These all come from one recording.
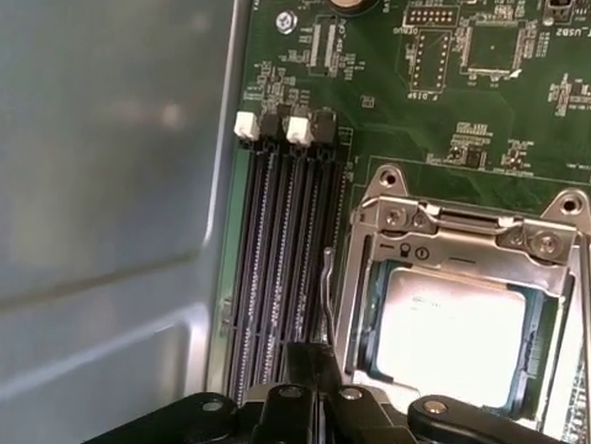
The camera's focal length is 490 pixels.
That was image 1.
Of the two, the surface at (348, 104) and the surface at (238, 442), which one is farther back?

The surface at (348, 104)

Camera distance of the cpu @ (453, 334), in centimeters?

Approx. 15.8 centimetres

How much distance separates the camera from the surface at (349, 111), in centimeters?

Approx. 17.2 centimetres

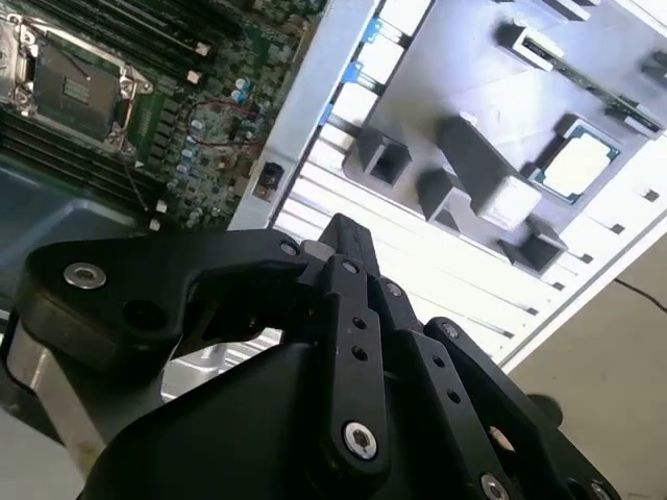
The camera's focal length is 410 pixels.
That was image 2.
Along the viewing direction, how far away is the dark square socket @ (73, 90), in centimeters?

Approx. 31.3 centimetres

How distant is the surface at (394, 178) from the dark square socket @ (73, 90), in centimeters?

Approx. 25.8 centimetres

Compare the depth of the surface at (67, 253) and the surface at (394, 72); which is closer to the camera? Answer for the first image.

The surface at (67, 253)

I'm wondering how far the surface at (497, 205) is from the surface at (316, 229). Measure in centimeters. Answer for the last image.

Approx. 20.7 centimetres

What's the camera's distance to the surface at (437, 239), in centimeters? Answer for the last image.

Approx. 40.9 centimetres

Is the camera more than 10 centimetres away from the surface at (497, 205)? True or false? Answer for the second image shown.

True

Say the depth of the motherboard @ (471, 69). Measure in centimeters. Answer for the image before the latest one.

Approx. 15.7 centimetres

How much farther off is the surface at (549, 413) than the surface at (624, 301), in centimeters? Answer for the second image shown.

Approx. 36.2 centimetres

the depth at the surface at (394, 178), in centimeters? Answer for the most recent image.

Approx. 33.1 centimetres

